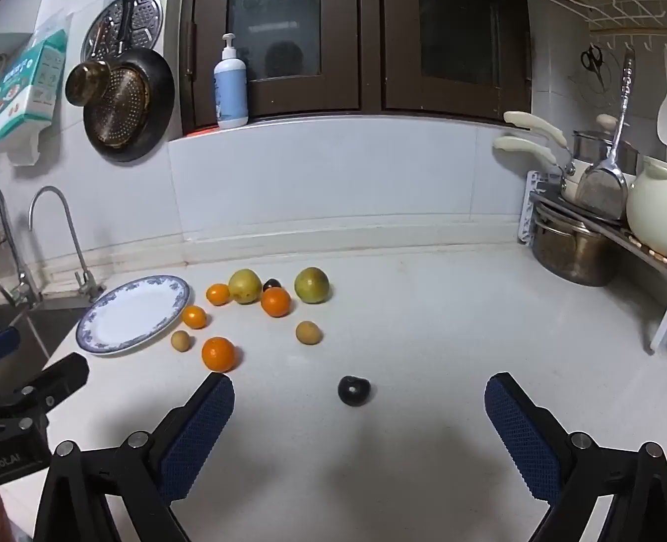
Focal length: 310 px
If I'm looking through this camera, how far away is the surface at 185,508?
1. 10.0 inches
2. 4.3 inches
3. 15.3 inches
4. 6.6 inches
4. 6.6 inches
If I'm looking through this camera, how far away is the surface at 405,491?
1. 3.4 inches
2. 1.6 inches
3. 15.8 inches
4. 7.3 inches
4. 7.3 inches
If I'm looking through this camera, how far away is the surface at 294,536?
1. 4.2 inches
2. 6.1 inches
2. 6.1 inches
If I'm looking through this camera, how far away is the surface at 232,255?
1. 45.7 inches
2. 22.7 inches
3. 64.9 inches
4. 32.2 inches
2. 22.7 inches
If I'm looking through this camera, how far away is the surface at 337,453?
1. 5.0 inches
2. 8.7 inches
2. 8.7 inches
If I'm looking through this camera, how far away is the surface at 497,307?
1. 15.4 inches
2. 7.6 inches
1. 15.4 inches
